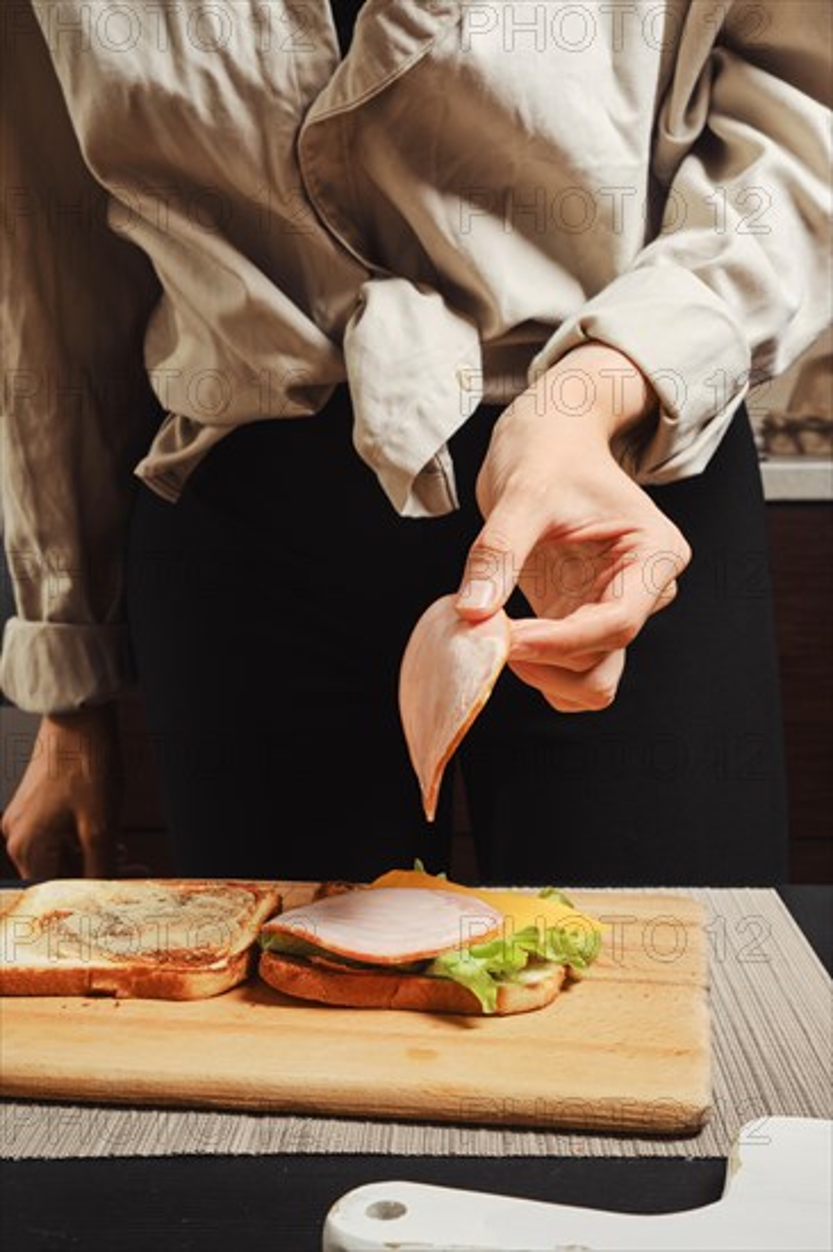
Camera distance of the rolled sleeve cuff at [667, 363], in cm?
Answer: 101.4
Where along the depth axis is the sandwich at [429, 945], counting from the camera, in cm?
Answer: 101.1
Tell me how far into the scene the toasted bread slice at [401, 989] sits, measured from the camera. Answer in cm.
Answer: 101.1
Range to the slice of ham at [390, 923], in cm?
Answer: 103.5
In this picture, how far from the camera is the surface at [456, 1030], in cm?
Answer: 99.1
